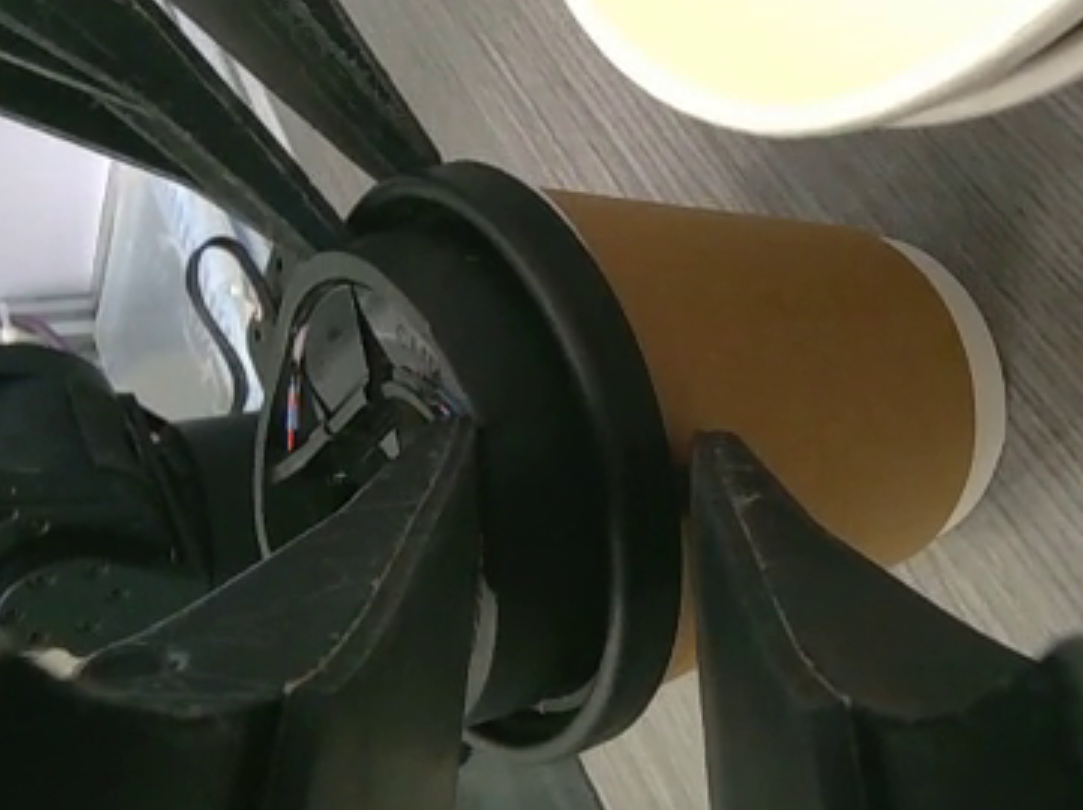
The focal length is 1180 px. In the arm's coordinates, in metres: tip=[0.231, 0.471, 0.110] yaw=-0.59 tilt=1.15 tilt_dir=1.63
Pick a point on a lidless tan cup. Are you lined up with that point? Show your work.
Lidless tan cup: pixel (823, 343)
Spot straight below the gripper: (797, 434)
Offset right in the image ≈ 0.002 m
Offset up in the image ≈ 0.013 m
Image right, in the arm's axes = (cos(yaw), sin(yaw)) = (cos(-0.59), sin(-0.59)) = (0.831, -0.556)
Image up, in the arm's axes = (-sin(yaw), cos(yaw)) = (0.556, 0.831)
Move = offset right × image right + offset up × image up = 0.002 × (0.831, -0.556) + 0.013 × (0.556, 0.831) = (0.009, 0.010) m
Goal = tip + move = (0.231, 0.471) + (0.009, 0.010) = (0.240, 0.481) m
Distance to move = √(0.009² + 0.010²) = 0.013 m
Lined up (within 0.02 m)? 0.013 < 0.02, so yes
